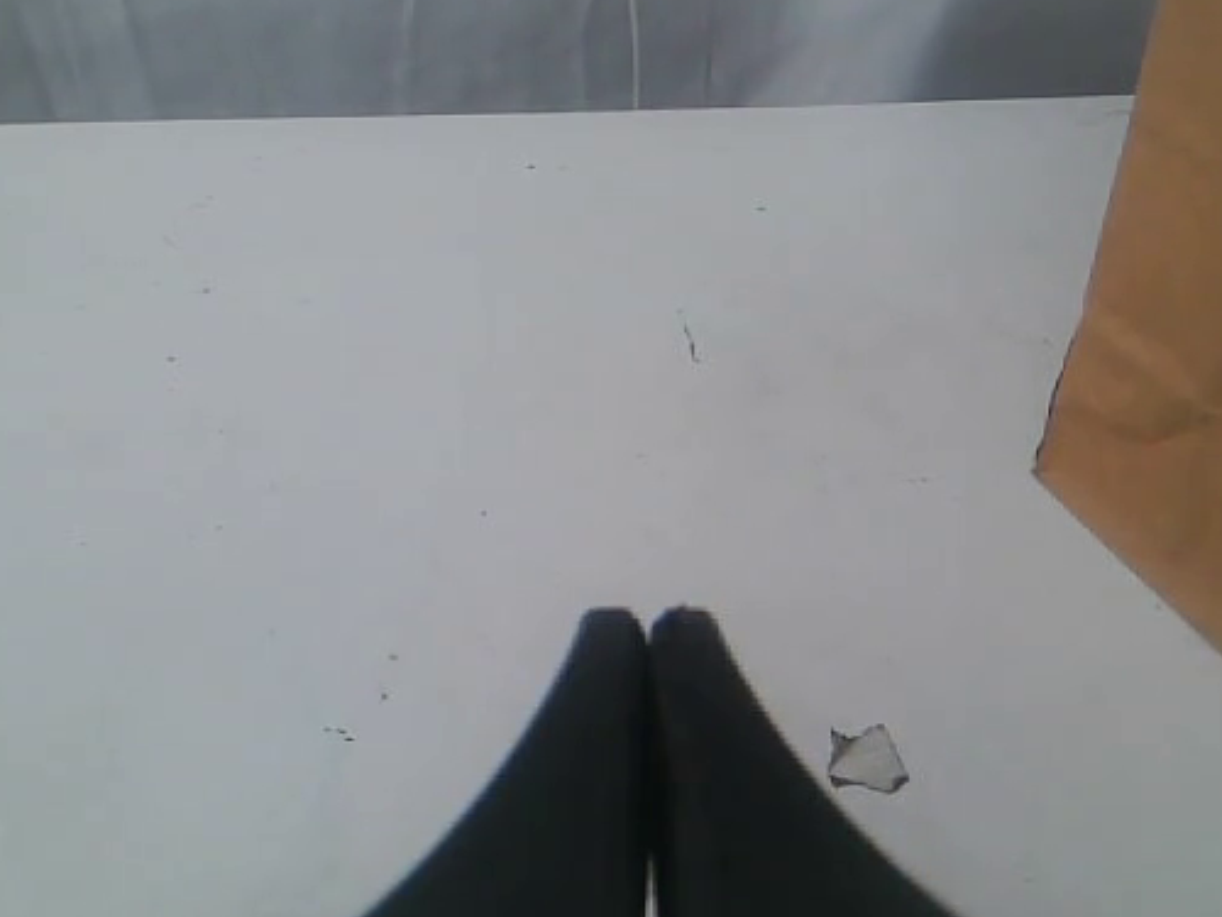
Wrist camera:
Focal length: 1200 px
- how wide would u say the scrap is
- 19 mm
- Estimate the distance from the camera to the white table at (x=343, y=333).
- 499 mm
